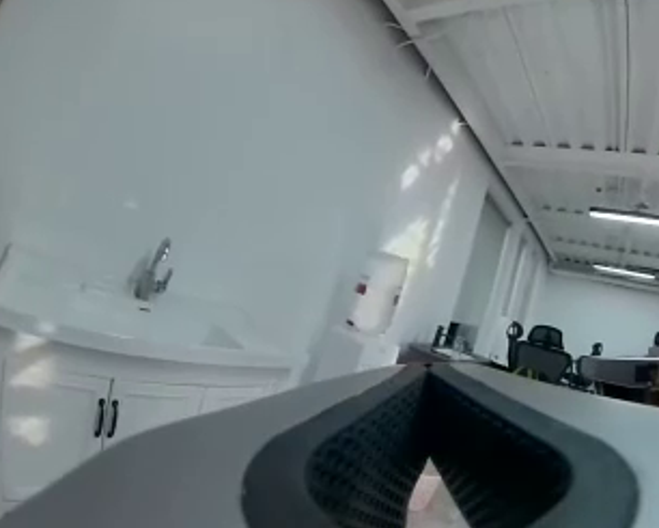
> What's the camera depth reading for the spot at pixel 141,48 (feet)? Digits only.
3.5
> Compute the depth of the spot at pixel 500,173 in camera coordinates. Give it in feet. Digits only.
10.4
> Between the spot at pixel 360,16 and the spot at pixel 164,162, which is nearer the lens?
spot at pixel 164,162
